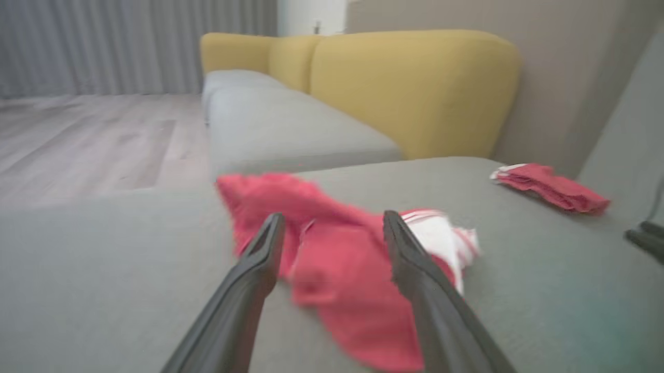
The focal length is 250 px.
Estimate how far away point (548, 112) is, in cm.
74.0
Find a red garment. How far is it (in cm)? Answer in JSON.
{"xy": [335, 268], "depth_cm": 19.2}
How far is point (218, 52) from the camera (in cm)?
245.1
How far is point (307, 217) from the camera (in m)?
0.223
